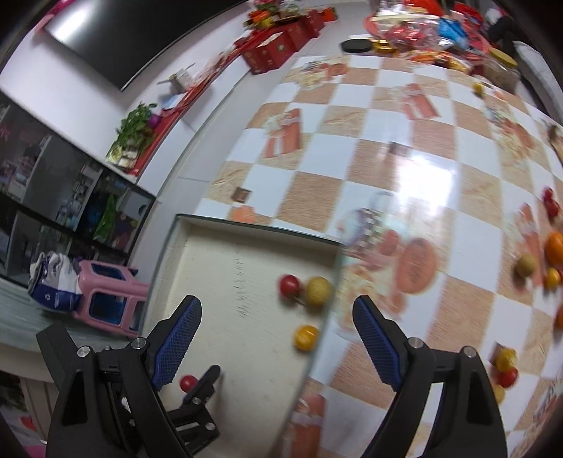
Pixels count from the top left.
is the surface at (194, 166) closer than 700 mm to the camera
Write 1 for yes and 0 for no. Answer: 0
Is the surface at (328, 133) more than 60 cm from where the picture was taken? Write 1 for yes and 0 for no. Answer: 0
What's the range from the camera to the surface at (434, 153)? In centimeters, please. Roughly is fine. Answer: The surface at (434, 153) sits about 19 cm away.
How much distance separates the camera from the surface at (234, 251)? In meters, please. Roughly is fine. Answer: 0.24 m or so.
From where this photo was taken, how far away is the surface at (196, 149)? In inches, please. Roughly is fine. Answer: Close to 56 in.
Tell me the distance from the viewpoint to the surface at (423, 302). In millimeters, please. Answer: Depth: 152 mm.
